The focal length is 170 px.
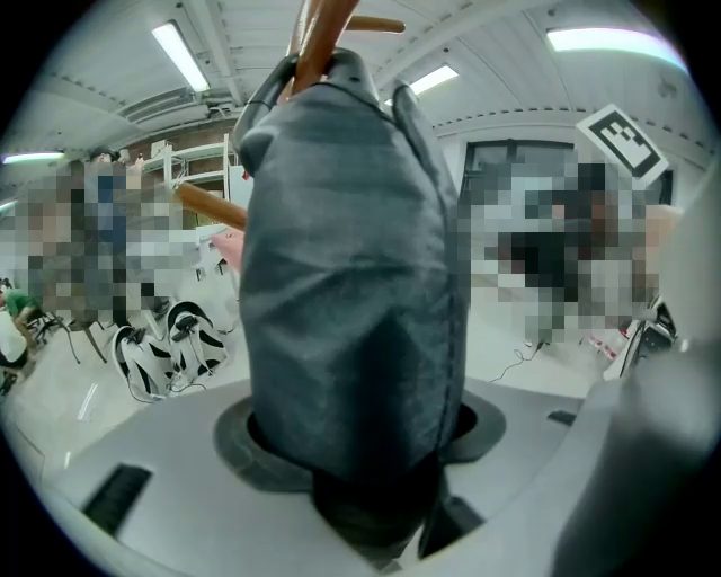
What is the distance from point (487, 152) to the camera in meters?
2.221

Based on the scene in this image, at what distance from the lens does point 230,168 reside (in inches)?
66.70

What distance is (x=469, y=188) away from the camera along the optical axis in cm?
267.2

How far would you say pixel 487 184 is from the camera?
7.722ft

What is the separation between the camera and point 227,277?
184.9cm

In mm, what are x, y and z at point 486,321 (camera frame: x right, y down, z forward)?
(1290, 368, 1514)

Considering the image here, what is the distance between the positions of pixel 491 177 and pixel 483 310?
2.450m

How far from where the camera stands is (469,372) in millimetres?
1015

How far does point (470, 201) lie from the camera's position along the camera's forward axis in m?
2.691

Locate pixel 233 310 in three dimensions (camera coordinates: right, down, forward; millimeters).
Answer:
(-1178, 221, 1334)

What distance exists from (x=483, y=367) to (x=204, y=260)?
2.051 metres

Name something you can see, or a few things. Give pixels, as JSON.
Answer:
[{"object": "umbrella", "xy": [350, 283]}]

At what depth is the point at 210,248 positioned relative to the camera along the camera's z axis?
33.71 inches

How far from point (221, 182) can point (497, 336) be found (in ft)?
13.607
